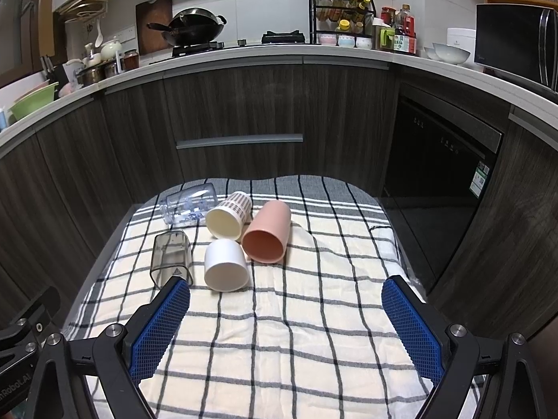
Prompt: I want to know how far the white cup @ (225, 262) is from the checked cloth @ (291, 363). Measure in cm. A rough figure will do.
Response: 17 centimetres

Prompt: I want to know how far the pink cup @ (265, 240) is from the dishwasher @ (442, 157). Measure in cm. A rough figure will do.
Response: 59 centimetres

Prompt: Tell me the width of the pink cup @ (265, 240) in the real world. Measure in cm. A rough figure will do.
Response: 7 centimetres

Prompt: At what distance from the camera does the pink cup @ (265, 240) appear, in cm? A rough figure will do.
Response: 42 centimetres

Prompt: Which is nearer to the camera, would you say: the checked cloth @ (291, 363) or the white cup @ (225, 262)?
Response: The checked cloth

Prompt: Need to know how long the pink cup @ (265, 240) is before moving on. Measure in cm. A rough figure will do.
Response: 12 centimetres

